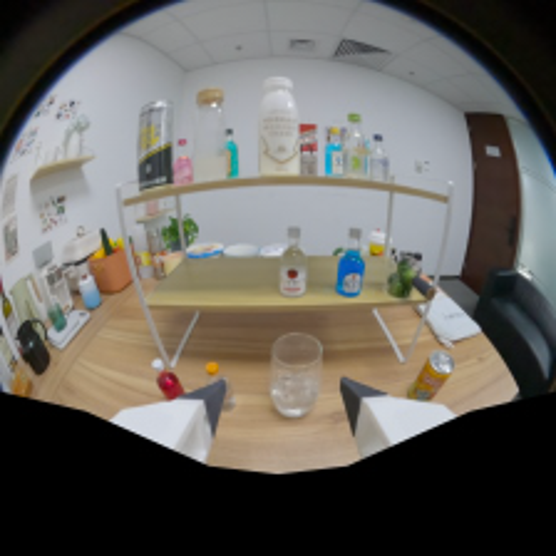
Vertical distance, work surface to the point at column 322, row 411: 0 centimetres
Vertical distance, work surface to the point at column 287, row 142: 37 centimetres
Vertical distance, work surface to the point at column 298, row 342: 12 centimetres
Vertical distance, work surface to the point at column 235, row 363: 0 centimetres
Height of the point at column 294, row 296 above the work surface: 16 centimetres
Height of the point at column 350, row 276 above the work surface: 19 centimetres
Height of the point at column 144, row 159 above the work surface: 38 centimetres
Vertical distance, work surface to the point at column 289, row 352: 10 centimetres
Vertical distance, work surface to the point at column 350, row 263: 21 centimetres
